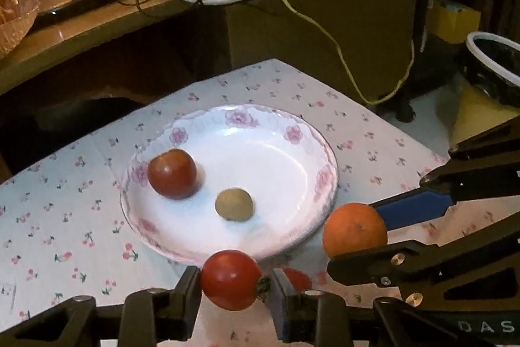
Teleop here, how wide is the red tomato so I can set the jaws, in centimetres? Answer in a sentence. The red tomato measures 4.2 cm across.
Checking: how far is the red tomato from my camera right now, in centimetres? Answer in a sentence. Looking through the camera, the red tomato is about 27.3 cm away.
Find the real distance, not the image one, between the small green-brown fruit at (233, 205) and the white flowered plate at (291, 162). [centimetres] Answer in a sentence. Measured point to point, the small green-brown fruit and the white flowered plate are 7.8 cm apart.
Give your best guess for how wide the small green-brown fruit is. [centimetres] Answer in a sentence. In reality, the small green-brown fruit is 3.1 cm wide.
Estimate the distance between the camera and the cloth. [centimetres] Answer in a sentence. The range from the camera to the cloth is 29.7 cm.
